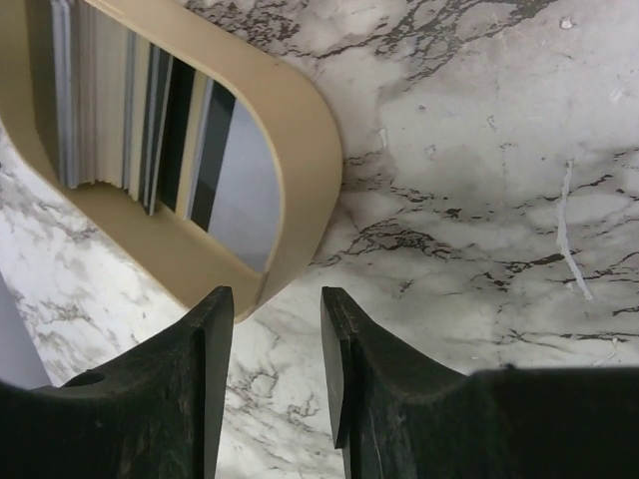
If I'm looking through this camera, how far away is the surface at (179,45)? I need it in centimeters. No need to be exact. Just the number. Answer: 13
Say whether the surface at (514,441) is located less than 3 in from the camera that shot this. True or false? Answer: True
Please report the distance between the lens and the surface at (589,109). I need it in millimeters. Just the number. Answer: 116
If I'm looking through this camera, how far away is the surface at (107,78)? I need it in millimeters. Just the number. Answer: 178
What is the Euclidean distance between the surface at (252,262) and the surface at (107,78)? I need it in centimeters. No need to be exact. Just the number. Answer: 10
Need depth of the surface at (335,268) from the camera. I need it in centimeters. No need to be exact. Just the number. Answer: 18
